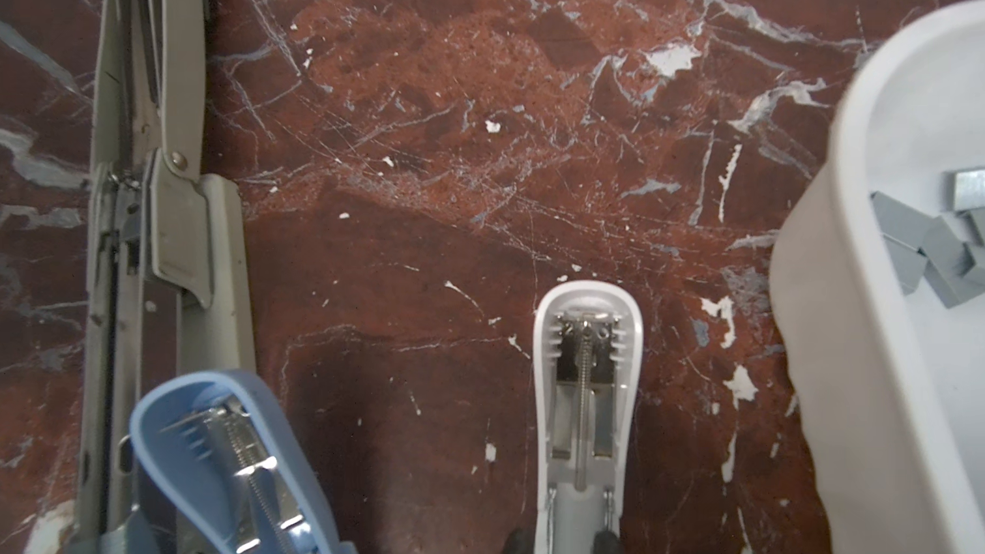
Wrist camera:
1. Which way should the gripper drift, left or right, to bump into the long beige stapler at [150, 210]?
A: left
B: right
A
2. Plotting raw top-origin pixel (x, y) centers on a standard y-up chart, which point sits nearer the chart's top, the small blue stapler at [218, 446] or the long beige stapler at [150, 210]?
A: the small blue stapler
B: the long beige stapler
A
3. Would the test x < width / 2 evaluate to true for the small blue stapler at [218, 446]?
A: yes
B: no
A
